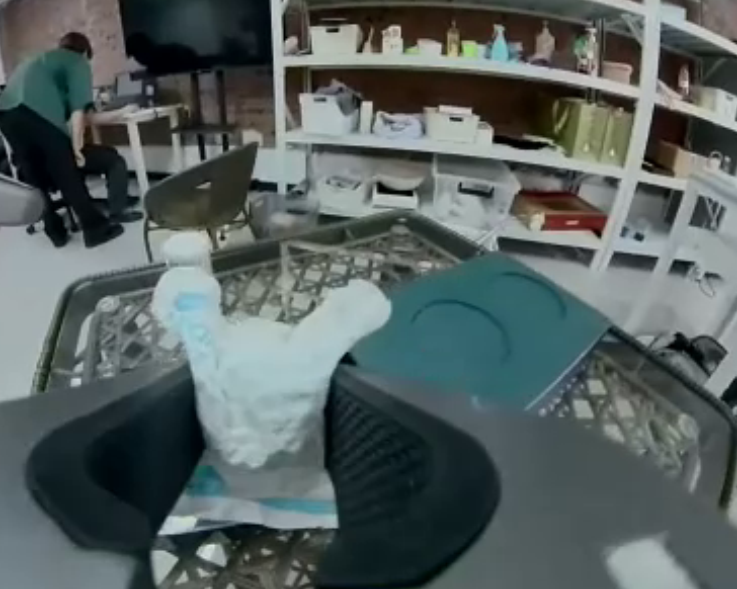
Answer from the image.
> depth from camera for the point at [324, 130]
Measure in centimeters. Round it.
142 cm
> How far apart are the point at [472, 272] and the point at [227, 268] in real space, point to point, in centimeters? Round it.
33 cm
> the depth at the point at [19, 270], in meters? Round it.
1.02 m
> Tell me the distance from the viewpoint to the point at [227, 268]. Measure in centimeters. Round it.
42 cm
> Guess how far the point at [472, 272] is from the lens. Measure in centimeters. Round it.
34 cm
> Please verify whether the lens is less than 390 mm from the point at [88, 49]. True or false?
False
